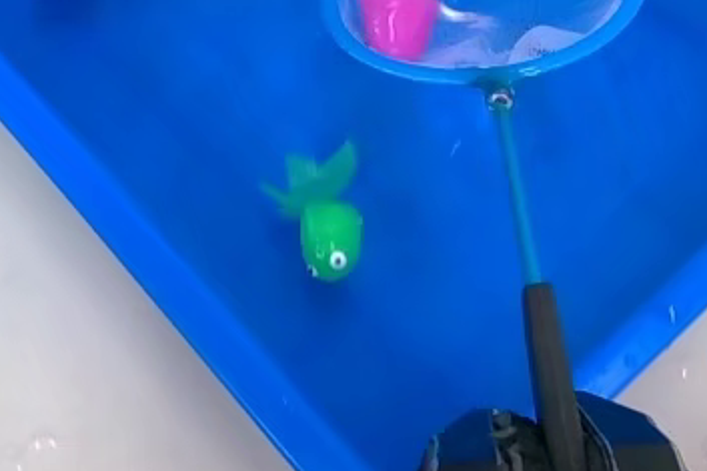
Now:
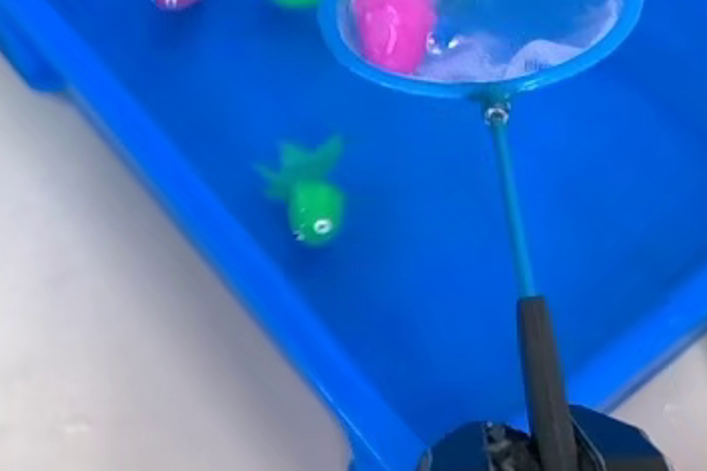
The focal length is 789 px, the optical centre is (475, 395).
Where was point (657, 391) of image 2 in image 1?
[671, 360]
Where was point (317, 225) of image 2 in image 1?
moved
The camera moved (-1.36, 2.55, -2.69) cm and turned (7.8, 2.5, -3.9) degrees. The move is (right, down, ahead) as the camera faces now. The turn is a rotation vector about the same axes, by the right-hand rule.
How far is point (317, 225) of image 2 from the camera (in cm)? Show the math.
Match in image 1: it moved, so can't triangulate
Estimated depth ≈ 25.2 cm
